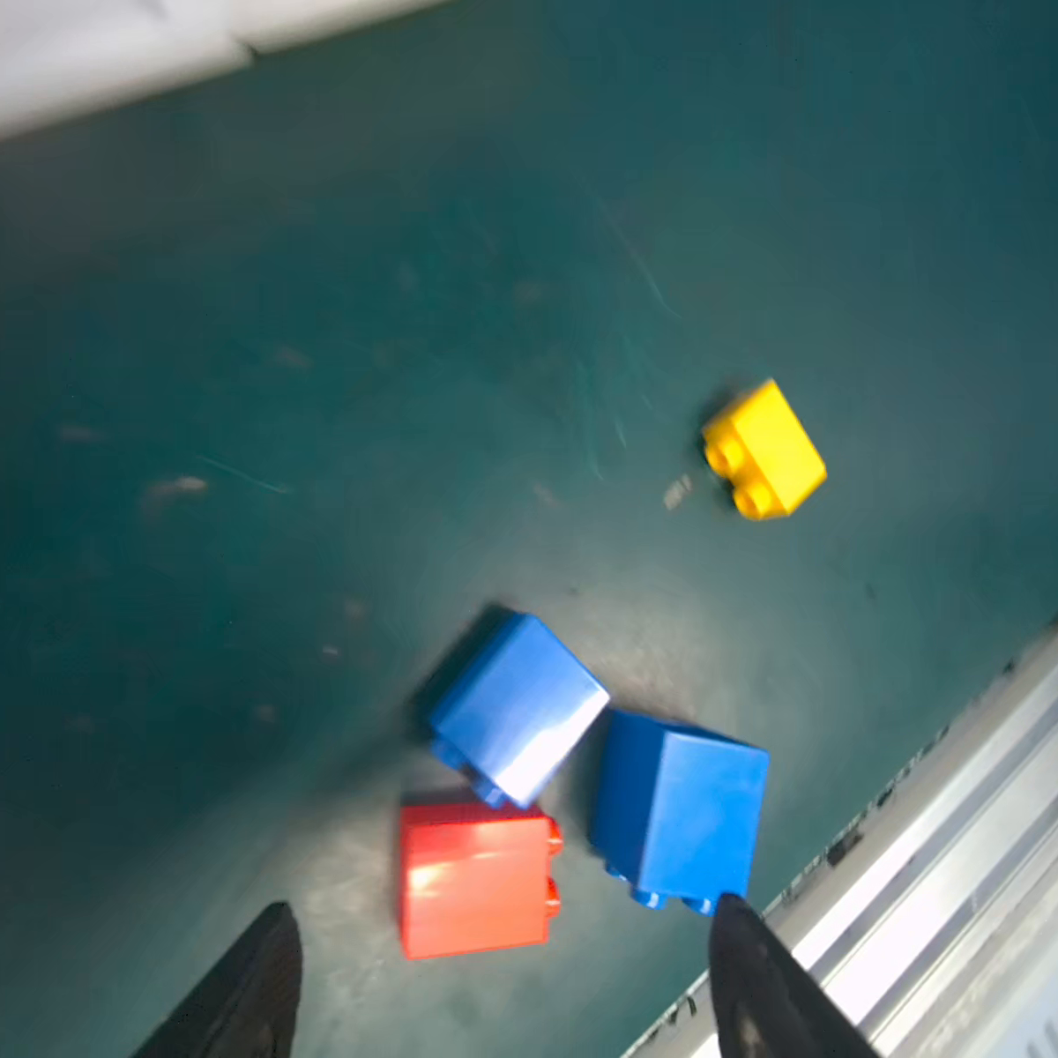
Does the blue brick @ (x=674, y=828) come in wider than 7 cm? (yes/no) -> no
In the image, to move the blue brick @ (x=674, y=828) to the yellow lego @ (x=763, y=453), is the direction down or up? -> up
